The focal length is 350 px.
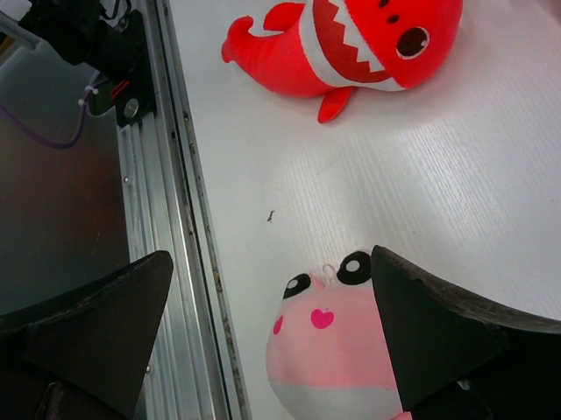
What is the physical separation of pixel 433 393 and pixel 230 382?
0.28 metres

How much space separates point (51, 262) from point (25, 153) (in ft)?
0.81

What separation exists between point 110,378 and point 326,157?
27.1 centimetres

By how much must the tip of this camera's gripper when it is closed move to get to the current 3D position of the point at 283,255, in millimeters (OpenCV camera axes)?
(6, 22, 181)

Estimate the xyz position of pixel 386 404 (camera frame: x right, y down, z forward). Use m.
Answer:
(0.061, 0.112, 0.201)

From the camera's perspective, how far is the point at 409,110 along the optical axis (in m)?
0.30

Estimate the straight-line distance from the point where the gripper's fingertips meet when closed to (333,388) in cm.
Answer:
11.1

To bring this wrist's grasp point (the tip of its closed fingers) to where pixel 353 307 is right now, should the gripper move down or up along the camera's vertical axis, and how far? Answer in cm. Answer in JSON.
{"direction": "down", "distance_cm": 4.1}

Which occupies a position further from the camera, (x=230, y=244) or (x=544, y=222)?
(x=230, y=244)

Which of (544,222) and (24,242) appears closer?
(544,222)

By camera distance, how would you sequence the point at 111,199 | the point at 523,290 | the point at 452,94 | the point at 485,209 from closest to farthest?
the point at 523,290 < the point at 485,209 < the point at 452,94 < the point at 111,199

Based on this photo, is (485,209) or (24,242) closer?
(485,209)

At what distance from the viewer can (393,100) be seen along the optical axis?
0.31 m

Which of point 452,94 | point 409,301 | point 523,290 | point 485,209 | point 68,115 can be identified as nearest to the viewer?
point 409,301

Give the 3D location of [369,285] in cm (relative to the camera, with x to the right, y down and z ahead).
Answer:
(5.9, 4.9, 23.4)

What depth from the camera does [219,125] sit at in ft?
1.34

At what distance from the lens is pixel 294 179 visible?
13.53 inches

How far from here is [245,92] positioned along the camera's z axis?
0.40 metres

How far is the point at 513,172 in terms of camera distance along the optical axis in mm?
254

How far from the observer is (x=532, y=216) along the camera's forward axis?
24.3 centimetres

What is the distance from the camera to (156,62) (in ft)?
1.60

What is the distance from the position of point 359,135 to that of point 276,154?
0.289 ft

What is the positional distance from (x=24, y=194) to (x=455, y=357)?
0.72 m

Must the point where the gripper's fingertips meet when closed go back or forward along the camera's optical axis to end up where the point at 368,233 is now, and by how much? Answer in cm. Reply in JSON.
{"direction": "forward", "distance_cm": 14.7}

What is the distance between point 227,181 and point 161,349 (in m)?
0.20

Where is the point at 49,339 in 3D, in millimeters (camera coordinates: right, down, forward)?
(-49, 27, 72)

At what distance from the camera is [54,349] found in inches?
2.89
